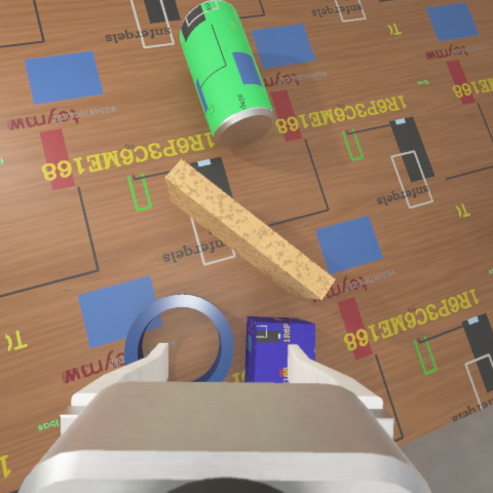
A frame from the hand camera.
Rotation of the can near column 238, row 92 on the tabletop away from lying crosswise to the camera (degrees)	71°
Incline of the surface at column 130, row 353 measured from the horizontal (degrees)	0°
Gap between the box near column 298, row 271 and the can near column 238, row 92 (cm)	5.1cm
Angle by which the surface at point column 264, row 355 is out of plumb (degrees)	90°
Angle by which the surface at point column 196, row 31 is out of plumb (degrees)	49°
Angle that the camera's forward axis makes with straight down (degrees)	14°
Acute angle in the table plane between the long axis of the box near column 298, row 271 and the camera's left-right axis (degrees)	37°
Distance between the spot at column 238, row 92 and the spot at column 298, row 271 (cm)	16.9cm
